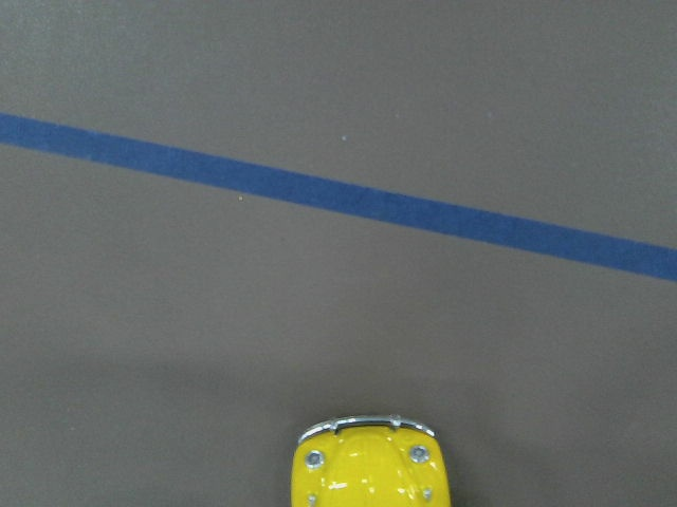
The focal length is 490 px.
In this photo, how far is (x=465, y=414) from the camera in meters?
0.17

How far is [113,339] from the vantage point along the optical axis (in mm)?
167

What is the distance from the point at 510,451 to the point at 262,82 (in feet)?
0.49

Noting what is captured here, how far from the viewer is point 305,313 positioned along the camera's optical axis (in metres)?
0.17

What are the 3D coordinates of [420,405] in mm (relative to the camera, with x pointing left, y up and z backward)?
(-28, -51, -166)

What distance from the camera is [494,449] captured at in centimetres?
16.6

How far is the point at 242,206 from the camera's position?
0.16 meters

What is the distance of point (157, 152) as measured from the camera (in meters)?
0.16

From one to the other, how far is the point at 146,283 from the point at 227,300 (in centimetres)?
2.8

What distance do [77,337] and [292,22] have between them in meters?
0.13

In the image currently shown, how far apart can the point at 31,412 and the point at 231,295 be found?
82mm

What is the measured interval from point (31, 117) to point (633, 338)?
21.3 cm

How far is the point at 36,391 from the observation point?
16.9 cm

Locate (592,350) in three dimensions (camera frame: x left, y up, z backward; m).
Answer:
(-0.085, -0.032, -0.163)

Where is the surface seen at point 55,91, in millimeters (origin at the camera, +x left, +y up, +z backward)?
(94, 54, -162)

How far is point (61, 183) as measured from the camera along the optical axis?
164 mm

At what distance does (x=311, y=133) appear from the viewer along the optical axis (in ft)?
0.53

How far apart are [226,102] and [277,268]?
5.7 centimetres
